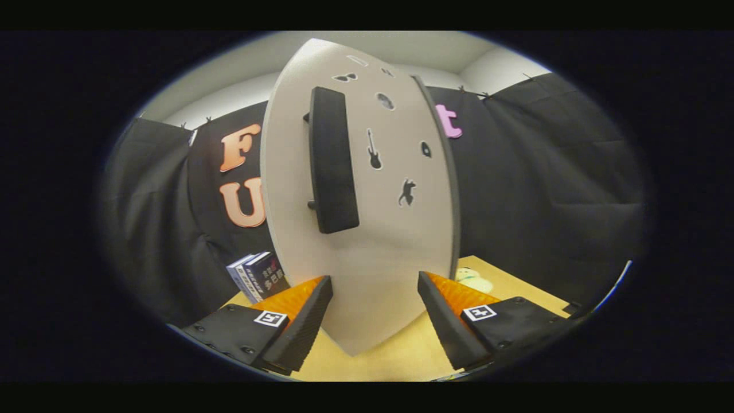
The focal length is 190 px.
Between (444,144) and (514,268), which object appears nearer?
(444,144)

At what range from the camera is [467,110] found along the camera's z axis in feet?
3.16

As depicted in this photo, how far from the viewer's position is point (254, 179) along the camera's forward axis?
0.84m

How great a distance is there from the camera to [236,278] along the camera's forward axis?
1.556ft

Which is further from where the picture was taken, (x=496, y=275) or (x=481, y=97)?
(x=481, y=97)

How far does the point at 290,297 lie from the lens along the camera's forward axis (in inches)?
4.27

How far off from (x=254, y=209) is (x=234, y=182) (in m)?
0.23

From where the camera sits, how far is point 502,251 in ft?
3.31

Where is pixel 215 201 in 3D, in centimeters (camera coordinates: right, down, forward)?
(-91.1, -8.3, 82.3)

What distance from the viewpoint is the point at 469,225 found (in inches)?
39.52

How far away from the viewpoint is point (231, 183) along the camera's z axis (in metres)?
0.83

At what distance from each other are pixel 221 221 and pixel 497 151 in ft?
5.87

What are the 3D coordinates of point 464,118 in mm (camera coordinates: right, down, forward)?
(611, -715, 965)

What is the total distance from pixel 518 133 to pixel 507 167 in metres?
0.30

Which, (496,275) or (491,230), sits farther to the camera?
(491,230)

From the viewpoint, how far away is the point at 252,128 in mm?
843

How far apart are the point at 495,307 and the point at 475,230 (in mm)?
1086
